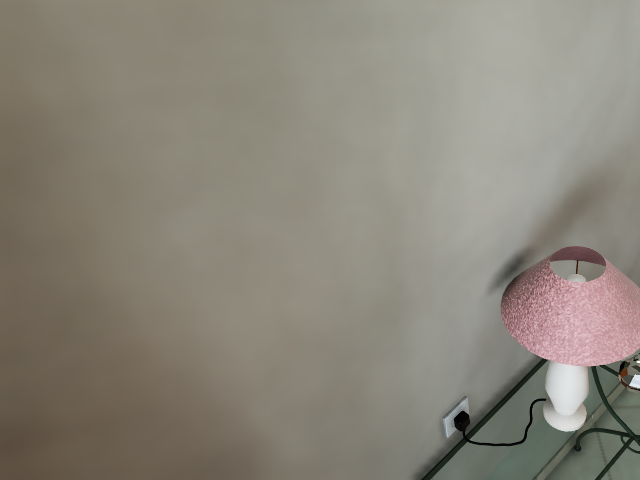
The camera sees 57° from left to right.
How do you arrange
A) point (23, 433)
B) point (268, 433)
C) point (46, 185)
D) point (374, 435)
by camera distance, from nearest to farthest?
point (46, 185) < point (23, 433) < point (268, 433) < point (374, 435)

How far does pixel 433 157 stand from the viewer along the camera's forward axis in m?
0.967

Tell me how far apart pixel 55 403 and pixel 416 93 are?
647 millimetres

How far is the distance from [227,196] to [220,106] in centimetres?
11.6

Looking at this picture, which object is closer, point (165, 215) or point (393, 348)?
point (165, 215)

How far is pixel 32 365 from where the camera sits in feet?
2.171

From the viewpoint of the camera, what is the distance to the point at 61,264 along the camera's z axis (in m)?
0.635

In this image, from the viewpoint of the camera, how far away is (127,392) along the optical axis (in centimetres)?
76.3

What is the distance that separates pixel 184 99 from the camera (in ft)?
2.124

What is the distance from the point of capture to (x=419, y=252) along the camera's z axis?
1053 millimetres

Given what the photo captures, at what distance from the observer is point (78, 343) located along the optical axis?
68.8 centimetres

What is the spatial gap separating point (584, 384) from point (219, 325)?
3.005 ft

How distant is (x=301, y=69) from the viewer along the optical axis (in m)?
0.730

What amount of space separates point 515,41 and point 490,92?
0.091 m

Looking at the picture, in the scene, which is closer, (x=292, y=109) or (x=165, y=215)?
(x=165, y=215)

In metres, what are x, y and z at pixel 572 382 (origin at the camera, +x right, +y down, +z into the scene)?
(0.564, 0.319, 1.307)

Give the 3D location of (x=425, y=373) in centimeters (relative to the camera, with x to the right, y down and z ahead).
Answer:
(22.5, 28.5, 124.9)

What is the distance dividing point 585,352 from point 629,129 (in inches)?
23.94

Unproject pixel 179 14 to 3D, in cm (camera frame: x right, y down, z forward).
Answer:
(-14.6, -23.4, 60.6)

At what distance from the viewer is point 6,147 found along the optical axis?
55.3 cm

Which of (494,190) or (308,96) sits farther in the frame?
(494,190)

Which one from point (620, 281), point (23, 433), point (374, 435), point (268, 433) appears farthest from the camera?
point (374, 435)

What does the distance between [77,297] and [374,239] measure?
47.3 centimetres
